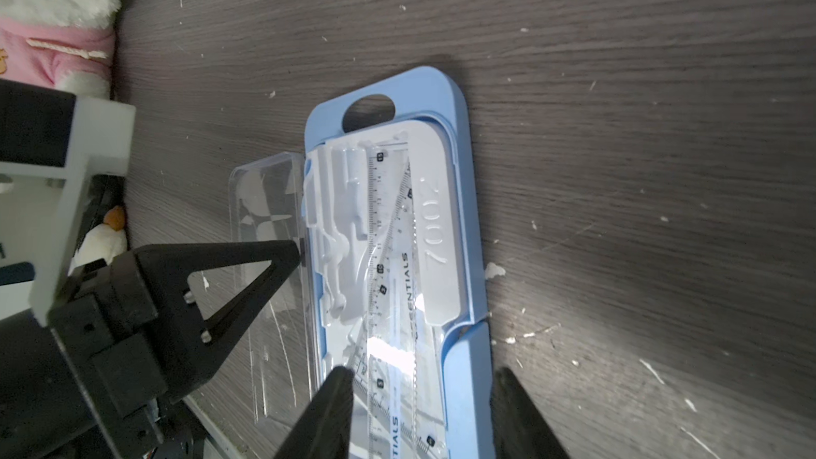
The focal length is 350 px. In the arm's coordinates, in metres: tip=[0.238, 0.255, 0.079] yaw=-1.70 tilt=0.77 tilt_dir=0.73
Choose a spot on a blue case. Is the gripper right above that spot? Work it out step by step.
Blue case: pixel (463, 191)
Where the gripper would land: (525, 313)
Gap right in the picture ~ -0.021 m
Gap up in the picture ~ 0.049 m
Picture right, in the arm's axes = (cos(yaw), sin(yaw)) = (cos(-1.70), sin(-1.70)) = (-0.129, -0.992)
Picture up, in the arm's axes = (-sin(yaw), cos(yaw)) = (0.992, -0.129)
Move = gap right * picture right + gap up * picture up = -0.021 * (-0.129, -0.992) + 0.049 * (0.992, -0.129) = (0.051, 0.015) m
Goal = tip + move = (0.238, 0.255) + (0.051, 0.015) = (0.289, 0.270) m
Distance to move = sqrt(0.051**2 + 0.015**2) = 0.053 m
Lined up (within 0.02 m)? 0.053 >= 0.02, so no
